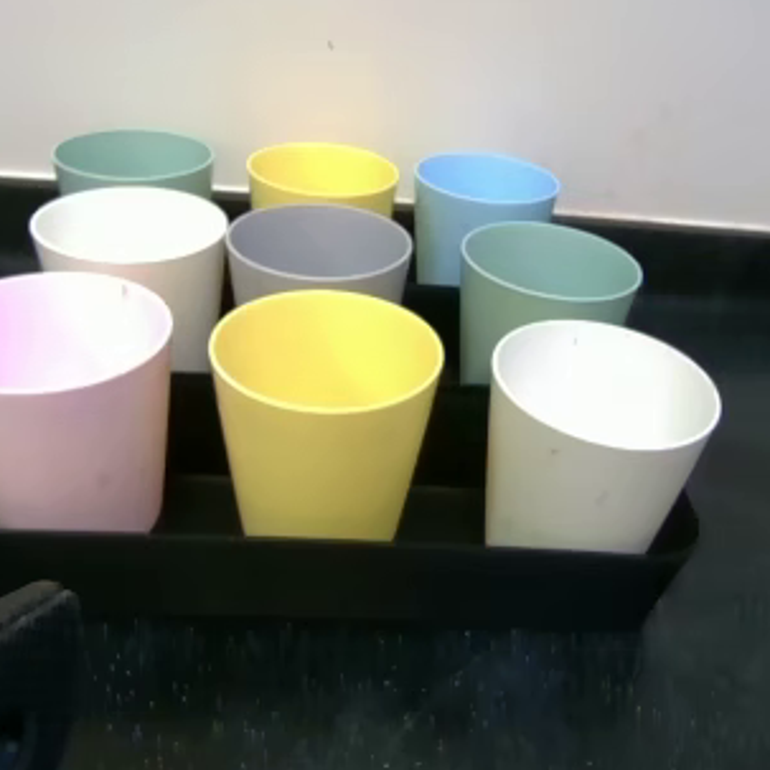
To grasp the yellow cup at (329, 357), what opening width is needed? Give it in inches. About 2.6 in.
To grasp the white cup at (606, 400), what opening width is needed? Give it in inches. About 2.7 in.
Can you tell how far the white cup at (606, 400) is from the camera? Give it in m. About 0.315 m.
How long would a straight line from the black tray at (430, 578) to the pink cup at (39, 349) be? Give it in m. About 0.162 m.
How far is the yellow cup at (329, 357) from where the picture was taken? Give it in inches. About 12.2 in.
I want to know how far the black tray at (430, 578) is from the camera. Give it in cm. About 27.6 cm.
